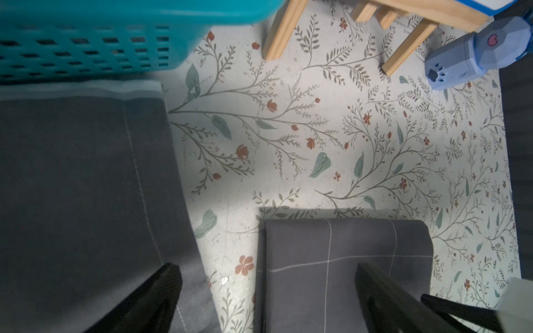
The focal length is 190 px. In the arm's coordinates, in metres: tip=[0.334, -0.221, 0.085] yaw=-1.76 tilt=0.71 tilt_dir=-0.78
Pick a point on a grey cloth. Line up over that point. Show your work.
Grey cloth: at (311, 252)
Spot straight below the gripper: (230, 237)
Gap right in the image ≈ 0.070 m
Gap up in the image ≈ -0.016 m
Image right, in the arm's axes = (cos(yaw), sin(yaw)) = (cos(-1.76), sin(-1.76)) = (-0.188, -0.982)
Image up, in the arm's axes = (-sin(yaw), cos(yaw)) = (0.982, -0.188)
Move = gap right · image right + gap up · image up = 0.070 · (-0.188, -0.982) + (-0.016) · (0.982, -0.188) = (-0.029, -0.066) m
Goal = tip + move = (0.334, -0.221) + (-0.029, -0.066) = (0.305, -0.287) m
Length of the move = √((-0.029)² + (-0.066)²) = 0.072 m
Lined up already (within 0.02 m)? 0.072 ≥ 0.02, so no
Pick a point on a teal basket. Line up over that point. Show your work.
Teal basket: at (62, 38)
Spot straight below the gripper: (230, 237)
Gap right in the image ≈ -0.084 m
Gap up in the image ≈ 0.093 m
Image right, in the arm's axes = (cos(yaw), sin(yaw)) = (cos(-1.76), sin(-1.76)) = (-0.188, -0.982)
Image up, in the arm's axes = (-sin(yaw), cos(yaw)) = (0.982, -0.188)
Move = gap right · image right + gap up · image up = -0.084 · (-0.188, -0.982) + 0.093 · (0.982, -0.188) = (0.107, 0.065) m
Goal = tip + move = (0.334, -0.221) + (0.107, 0.065) = (0.441, -0.156) m
Length of the move = √(0.107² + 0.065²) = 0.125 m
Lined up already (within 0.02 m)? 0.125 ≥ 0.02, so no
